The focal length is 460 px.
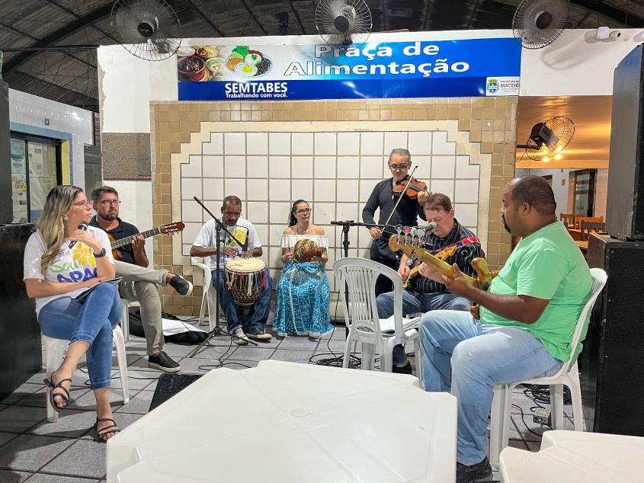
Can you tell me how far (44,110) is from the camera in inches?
316

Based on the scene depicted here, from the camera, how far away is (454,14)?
8.27 meters

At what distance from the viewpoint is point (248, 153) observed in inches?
186

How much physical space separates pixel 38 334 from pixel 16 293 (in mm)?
426

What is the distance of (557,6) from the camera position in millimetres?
3920

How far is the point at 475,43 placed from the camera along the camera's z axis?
4328mm

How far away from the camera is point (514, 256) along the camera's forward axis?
6.66ft

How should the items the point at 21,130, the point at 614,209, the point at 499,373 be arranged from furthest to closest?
1. the point at 21,130
2. the point at 614,209
3. the point at 499,373

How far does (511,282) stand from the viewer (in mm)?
2037

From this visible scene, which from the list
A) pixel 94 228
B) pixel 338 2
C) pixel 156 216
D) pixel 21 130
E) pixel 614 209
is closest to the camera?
pixel 614 209

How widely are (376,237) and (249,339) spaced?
57.1 inches

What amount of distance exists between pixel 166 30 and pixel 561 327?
14.1ft

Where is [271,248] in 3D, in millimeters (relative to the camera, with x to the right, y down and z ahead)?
(-530, 76, 4809)

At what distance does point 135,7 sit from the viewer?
14.0ft

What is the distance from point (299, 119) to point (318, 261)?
1.49 metres

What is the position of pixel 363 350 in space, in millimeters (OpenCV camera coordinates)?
(265, 686, 2883)

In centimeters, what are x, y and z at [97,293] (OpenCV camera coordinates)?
(-120, 28, 245)

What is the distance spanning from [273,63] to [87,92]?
823cm

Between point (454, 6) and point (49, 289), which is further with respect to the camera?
point (454, 6)

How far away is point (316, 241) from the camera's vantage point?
430 centimetres

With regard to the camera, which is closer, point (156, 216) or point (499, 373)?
point (499, 373)

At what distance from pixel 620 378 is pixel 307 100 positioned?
359cm

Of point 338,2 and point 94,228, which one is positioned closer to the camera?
point 94,228
